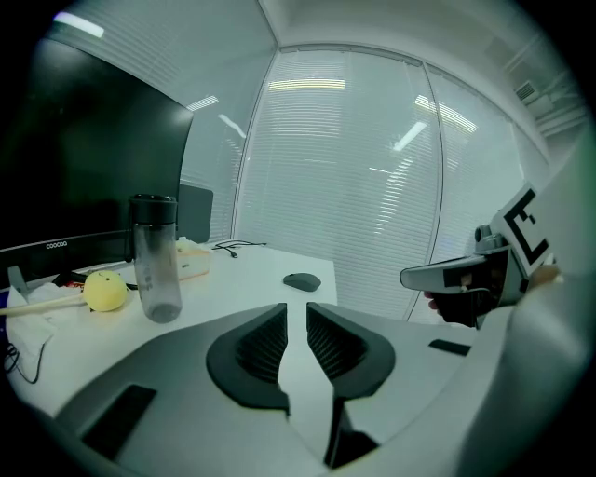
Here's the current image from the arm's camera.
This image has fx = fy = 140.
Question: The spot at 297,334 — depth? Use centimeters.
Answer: Somewhere near 21.2 centimeters.

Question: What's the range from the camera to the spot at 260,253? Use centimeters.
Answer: About 62.8 centimeters.

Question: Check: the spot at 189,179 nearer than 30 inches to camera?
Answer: yep

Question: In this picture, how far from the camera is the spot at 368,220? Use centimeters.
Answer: The spot at 368,220 sits about 67.3 centimeters away.

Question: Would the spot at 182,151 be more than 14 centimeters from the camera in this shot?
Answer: yep

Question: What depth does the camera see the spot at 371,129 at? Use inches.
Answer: Roughly 23.9 inches from the viewpoint.

